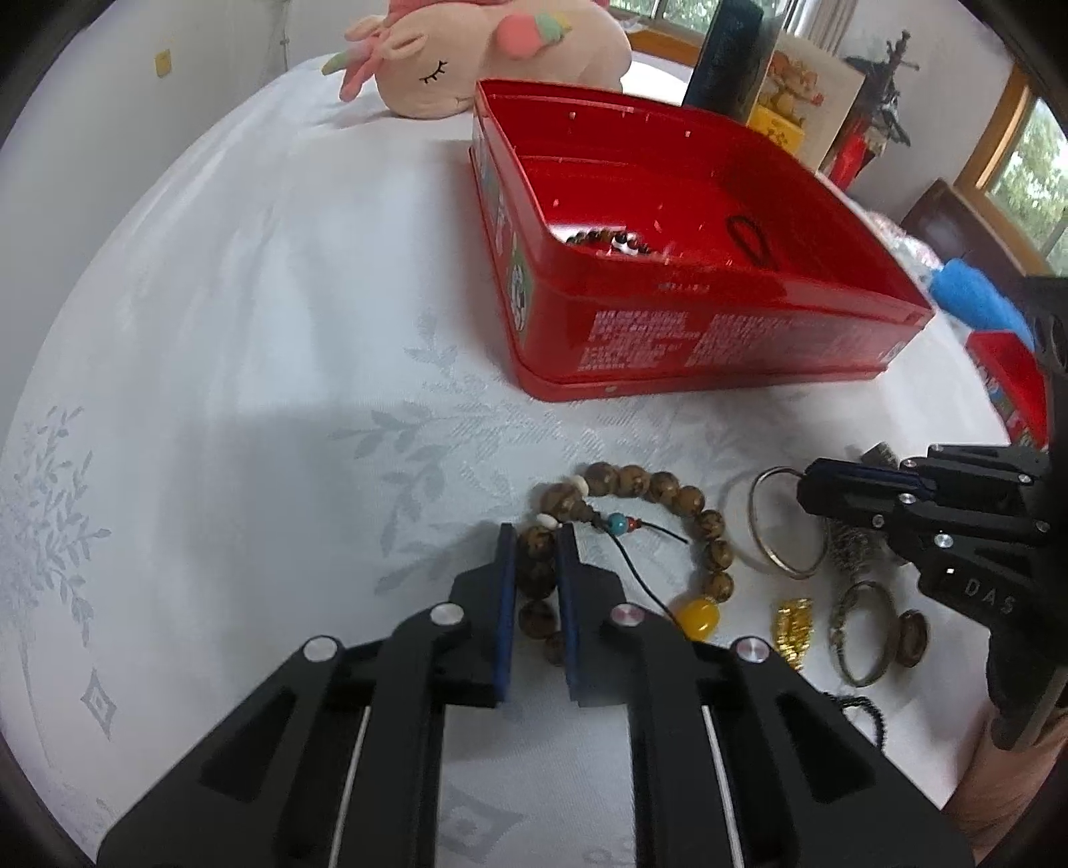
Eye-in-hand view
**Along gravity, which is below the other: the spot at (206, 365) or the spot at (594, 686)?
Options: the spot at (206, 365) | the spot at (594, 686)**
the spot at (206, 365)

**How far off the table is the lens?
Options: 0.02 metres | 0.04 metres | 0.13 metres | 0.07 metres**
0.13 metres

